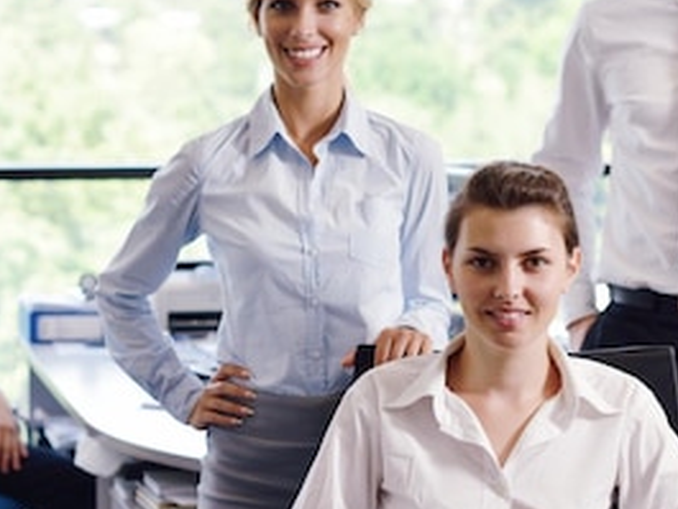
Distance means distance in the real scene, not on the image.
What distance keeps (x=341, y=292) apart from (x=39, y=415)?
2.61 m

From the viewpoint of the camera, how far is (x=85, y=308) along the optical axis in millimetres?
5328

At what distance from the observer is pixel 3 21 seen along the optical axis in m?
5.94

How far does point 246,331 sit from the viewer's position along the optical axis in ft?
10.4

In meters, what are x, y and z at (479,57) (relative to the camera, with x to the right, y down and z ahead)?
(0.39, -0.55, 6.27)

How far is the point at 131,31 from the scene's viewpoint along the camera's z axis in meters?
6.02

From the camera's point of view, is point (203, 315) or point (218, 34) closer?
point (203, 315)

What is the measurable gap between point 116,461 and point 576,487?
156 cm

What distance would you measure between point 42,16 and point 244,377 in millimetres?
3000

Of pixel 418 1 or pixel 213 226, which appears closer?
pixel 213 226

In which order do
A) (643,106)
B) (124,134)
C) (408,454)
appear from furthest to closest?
(124,134) → (643,106) → (408,454)

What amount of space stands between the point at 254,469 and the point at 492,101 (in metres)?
3.27

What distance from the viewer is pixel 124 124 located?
602cm

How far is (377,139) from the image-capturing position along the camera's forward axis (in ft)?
10.5

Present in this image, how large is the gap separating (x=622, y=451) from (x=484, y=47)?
3.50 meters

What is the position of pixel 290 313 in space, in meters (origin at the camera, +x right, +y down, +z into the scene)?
(-0.07, 0.08, 3.12)

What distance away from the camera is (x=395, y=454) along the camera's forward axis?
2834 millimetres

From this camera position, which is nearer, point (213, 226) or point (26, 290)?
point (213, 226)

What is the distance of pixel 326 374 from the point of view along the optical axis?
3.13 metres

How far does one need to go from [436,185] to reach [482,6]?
3075 millimetres

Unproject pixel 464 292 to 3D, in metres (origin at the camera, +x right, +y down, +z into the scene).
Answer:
(0.16, 0.05, 2.82)

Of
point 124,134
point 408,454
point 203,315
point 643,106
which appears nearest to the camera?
point 408,454

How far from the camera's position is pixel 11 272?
236 inches
